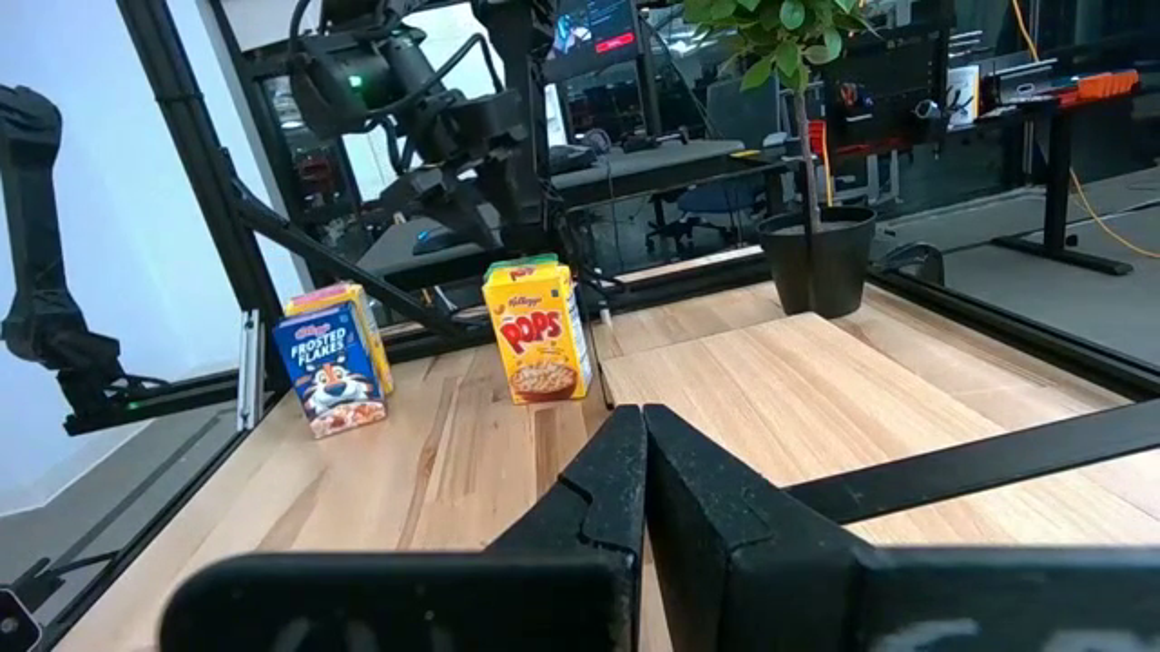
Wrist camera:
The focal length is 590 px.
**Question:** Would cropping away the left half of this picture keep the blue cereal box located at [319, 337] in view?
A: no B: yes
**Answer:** A

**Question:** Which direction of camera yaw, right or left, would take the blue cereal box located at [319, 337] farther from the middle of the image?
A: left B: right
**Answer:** B

